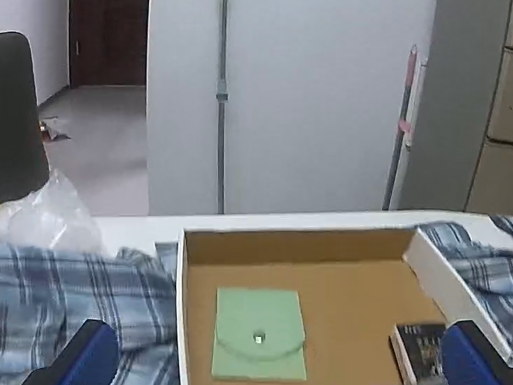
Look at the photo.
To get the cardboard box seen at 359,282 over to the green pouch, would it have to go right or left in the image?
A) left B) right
A)
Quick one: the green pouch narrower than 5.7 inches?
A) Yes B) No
A)
